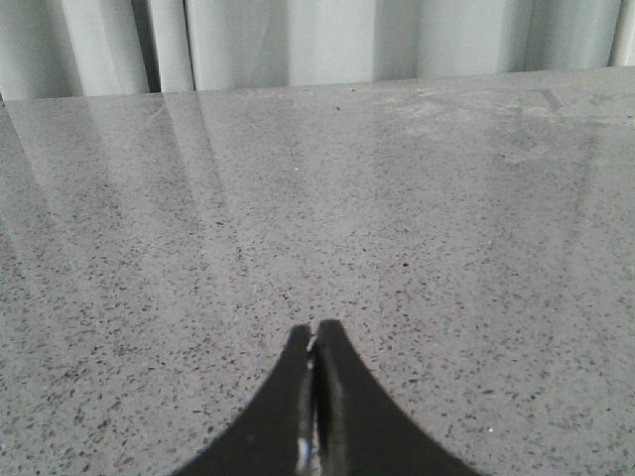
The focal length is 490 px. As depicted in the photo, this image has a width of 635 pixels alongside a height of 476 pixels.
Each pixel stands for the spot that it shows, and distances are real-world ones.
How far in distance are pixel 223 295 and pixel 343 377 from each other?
17.6cm

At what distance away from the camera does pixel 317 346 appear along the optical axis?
0.326 feet

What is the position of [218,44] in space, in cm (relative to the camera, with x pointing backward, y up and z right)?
(-60.6, 22.5, -11.8)

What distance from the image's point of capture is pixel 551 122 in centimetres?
45.1

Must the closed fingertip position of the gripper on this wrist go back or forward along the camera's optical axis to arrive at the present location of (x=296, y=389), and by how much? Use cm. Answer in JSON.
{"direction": "back", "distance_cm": 3.4}

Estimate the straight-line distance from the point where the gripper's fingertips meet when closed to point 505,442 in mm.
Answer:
95

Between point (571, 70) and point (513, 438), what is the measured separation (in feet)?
1.850

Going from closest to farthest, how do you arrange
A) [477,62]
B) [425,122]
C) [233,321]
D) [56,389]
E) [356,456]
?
[356,456], [56,389], [233,321], [425,122], [477,62]

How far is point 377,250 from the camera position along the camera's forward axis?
282 millimetres

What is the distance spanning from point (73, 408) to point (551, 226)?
0.873 ft

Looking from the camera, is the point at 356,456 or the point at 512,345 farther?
the point at 512,345

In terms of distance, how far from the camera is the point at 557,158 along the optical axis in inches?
14.95

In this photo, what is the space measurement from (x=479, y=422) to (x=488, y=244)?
126 mm

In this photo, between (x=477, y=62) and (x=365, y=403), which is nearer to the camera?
(x=365, y=403)

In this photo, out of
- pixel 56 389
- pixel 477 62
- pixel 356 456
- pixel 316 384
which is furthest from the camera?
pixel 477 62

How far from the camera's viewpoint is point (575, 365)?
0.200m

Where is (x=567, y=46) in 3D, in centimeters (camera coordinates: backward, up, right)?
(-60.5, 22.1, 31.0)

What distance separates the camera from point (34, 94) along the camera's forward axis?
65.3 cm

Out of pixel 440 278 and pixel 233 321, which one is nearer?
pixel 233 321

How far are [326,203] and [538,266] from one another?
5.49 inches

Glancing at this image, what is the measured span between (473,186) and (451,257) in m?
0.094

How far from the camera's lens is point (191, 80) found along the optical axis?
63.0 centimetres

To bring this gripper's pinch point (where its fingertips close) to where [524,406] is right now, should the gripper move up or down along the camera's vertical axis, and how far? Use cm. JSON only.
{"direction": "down", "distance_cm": 3.5}

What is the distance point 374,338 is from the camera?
0.220 metres

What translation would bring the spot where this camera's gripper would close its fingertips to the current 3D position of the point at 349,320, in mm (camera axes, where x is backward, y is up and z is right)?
(-115, -13, 14)

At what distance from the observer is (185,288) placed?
0.857 feet

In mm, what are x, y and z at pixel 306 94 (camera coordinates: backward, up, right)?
(-588, 159, -10)
